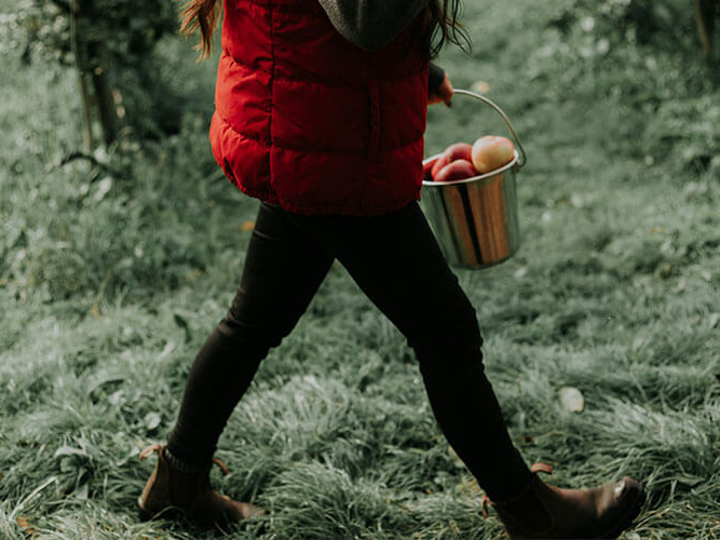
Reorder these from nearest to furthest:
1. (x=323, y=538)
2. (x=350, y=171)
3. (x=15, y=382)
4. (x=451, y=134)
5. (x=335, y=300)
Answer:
1. (x=350, y=171)
2. (x=323, y=538)
3. (x=15, y=382)
4. (x=335, y=300)
5. (x=451, y=134)

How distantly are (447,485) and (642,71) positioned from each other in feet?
13.1

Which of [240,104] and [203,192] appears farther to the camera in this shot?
[203,192]

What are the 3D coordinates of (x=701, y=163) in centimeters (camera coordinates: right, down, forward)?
(181, -56, 392)

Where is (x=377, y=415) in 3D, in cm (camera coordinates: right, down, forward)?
(5, 45, 227)

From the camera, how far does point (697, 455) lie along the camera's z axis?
1.95 m

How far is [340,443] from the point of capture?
2158 millimetres

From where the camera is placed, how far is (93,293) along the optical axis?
3.10m

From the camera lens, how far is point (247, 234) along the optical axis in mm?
3605

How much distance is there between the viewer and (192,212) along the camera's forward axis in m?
3.69

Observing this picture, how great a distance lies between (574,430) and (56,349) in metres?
1.75

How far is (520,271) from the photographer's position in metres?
3.20

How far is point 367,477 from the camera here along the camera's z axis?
6.91ft

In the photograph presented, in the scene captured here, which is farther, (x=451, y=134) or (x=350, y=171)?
(x=451, y=134)

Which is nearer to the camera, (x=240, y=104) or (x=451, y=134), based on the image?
(x=240, y=104)

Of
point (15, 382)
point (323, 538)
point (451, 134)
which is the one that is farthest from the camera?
point (451, 134)

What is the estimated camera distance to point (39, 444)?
2.16 metres

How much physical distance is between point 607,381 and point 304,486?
1004 millimetres

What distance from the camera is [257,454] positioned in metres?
2.12

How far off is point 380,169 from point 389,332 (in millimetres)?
1327

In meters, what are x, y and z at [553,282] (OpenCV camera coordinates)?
(0.80, 0.05, 3.08)

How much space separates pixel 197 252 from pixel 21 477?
1.46 meters

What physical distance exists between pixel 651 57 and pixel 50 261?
4.16 m
